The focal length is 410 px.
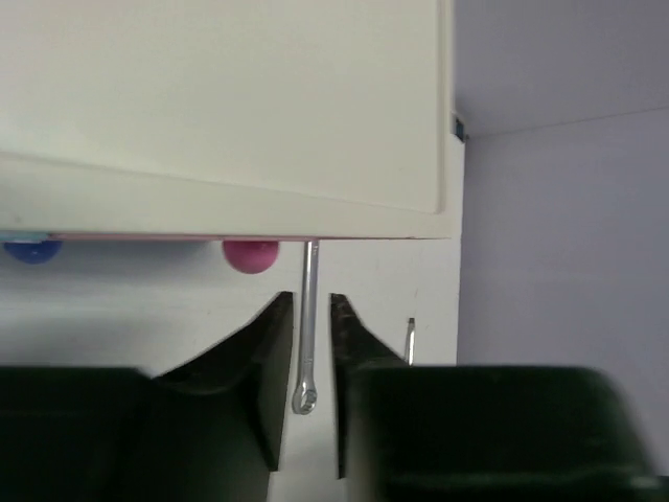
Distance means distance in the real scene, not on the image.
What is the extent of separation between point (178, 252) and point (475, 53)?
44.1 cm

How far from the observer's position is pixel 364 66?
11.7cm

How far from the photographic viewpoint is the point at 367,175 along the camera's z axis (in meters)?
0.12

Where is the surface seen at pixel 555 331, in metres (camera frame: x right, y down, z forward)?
(0.354, 0.117, 0.629)

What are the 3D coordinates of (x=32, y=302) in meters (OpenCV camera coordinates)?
(-0.137, 0.022, 0.189)

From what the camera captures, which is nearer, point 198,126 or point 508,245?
point 198,126

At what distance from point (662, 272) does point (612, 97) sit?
25.3 centimetres

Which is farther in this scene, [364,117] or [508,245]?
[508,245]

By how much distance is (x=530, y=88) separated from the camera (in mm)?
563

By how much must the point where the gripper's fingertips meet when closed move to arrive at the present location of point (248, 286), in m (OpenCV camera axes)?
(-0.051, 0.006, 0.147)

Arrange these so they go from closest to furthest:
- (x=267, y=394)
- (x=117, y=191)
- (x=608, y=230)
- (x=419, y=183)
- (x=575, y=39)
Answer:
(x=117, y=191)
(x=267, y=394)
(x=419, y=183)
(x=575, y=39)
(x=608, y=230)

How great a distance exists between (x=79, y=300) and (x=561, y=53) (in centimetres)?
55.7

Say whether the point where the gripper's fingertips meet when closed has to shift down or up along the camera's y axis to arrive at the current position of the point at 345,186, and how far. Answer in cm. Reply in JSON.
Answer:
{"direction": "up", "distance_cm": 3.5}

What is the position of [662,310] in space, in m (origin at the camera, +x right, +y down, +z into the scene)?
(0.463, 0.076, 0.559)

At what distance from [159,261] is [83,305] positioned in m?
0.05

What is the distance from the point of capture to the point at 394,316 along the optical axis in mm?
478

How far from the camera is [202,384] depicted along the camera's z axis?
6.9 cm

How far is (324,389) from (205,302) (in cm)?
15.7

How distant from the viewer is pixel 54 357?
19.6 cm

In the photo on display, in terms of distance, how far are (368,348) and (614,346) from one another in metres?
0.65

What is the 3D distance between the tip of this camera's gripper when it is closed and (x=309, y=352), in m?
0.21

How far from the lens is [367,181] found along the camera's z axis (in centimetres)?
11.8

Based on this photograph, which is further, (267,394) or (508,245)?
(508,245)

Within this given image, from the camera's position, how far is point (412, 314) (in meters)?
0.52

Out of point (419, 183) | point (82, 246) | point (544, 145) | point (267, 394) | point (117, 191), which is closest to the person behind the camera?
point (117, 191)

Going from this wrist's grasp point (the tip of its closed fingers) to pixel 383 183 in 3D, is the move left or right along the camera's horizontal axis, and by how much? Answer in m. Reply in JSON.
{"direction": "right", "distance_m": 0.023}

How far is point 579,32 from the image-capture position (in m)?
0.45
